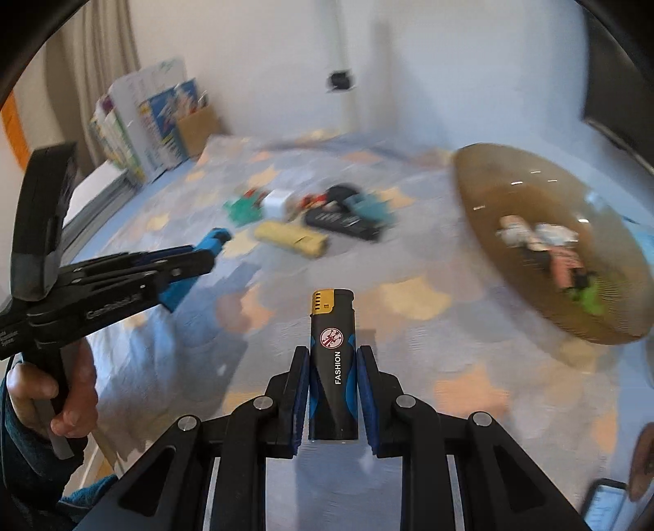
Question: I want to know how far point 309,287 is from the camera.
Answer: 8.3 in

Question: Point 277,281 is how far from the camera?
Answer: 8.7 in

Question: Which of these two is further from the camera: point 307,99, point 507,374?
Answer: point 307,99

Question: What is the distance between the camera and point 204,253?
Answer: 6.7 in

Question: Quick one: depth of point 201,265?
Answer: 6.5 in

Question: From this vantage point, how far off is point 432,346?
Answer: 6.5 in

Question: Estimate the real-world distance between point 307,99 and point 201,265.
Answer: 16.0 in

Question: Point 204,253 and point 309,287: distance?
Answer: 3.5 in

